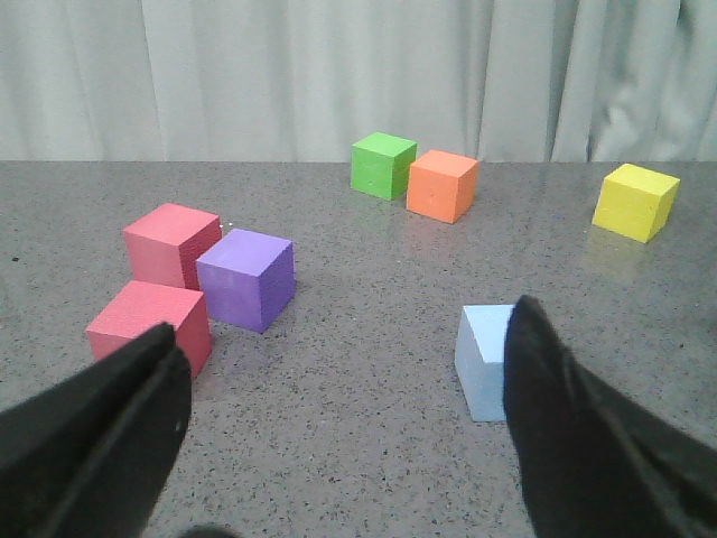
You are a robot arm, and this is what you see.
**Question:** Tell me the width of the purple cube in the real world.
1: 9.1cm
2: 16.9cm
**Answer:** 1

